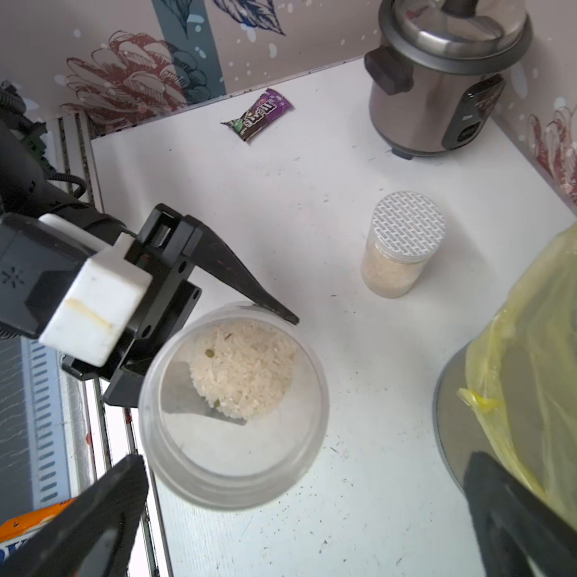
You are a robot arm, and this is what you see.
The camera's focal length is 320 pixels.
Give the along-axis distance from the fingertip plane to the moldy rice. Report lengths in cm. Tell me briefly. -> About 8.4 centimeters, forward only.
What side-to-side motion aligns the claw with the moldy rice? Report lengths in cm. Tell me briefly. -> About 3.8 centimeters to the left, I think.
